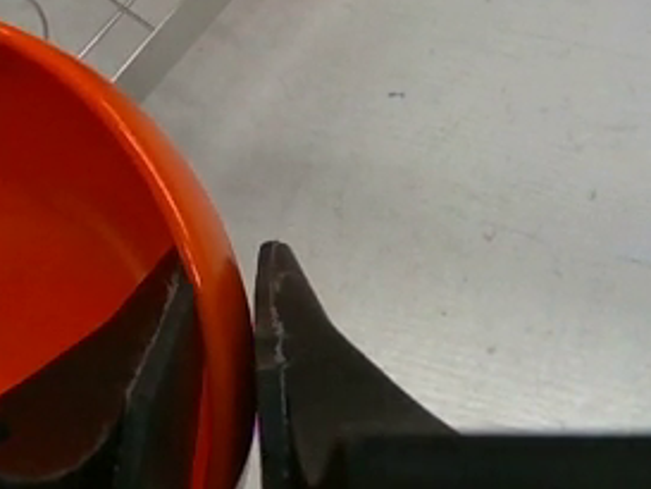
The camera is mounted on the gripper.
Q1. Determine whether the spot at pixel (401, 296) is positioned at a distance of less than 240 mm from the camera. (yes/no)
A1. no

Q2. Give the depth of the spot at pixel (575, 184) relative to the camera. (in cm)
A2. Somewhere near 40.6 cm.

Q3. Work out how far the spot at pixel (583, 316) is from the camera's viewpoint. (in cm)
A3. I'd say 38.9 cm.

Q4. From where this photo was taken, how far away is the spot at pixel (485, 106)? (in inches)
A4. The spot at pixel (485, 106) sits about 16.6 in away.

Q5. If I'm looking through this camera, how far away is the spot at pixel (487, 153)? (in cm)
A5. That's 41.4 cm.

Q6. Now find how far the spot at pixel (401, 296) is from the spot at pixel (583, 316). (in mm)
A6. Approximately 73 mm.

